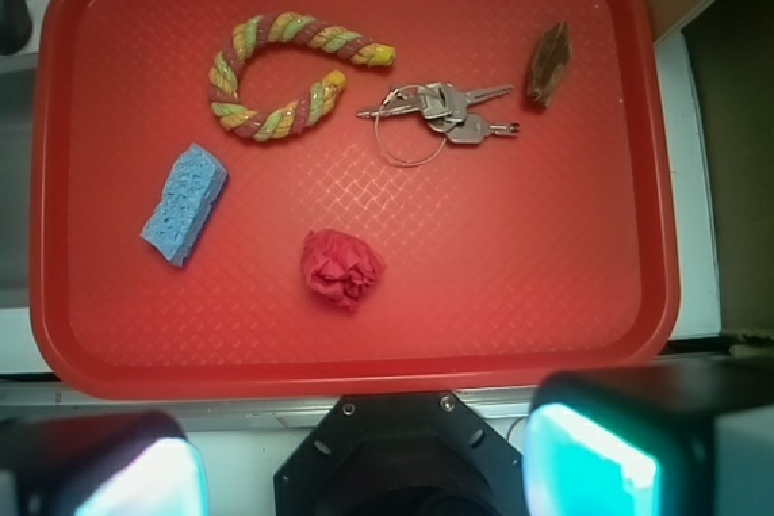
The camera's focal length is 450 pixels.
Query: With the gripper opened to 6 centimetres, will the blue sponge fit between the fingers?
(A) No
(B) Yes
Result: B
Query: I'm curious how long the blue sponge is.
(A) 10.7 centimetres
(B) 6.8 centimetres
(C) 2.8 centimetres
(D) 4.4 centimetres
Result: B
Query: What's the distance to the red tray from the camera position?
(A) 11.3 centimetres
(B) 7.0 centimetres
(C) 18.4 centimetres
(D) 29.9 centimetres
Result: D
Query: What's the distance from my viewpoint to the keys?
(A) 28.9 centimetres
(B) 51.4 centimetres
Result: A
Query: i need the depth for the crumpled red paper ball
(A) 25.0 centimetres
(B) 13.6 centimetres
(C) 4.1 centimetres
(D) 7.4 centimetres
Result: A
